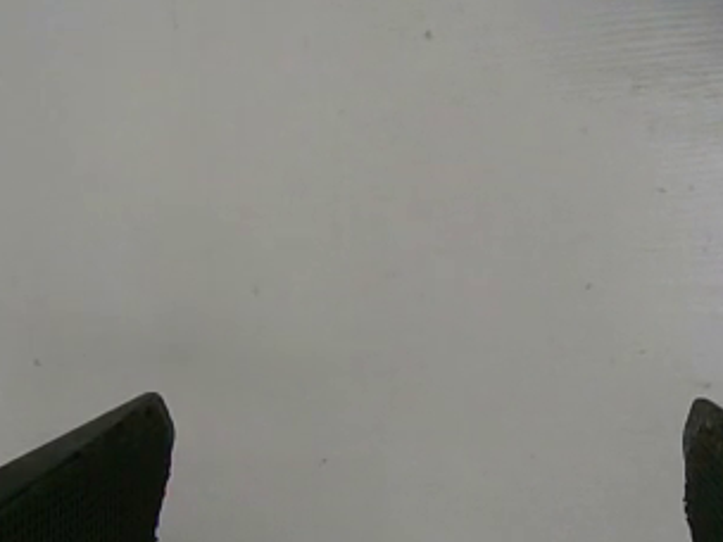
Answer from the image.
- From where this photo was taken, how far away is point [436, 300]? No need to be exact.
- 51 centimetres
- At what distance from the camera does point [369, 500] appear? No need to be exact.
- 53 centimetres
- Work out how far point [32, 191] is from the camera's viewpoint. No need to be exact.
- 74 centimetres
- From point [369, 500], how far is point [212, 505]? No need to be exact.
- 13 centimetres
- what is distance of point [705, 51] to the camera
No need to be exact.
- 42 centimetres
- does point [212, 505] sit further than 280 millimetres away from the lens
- Yes
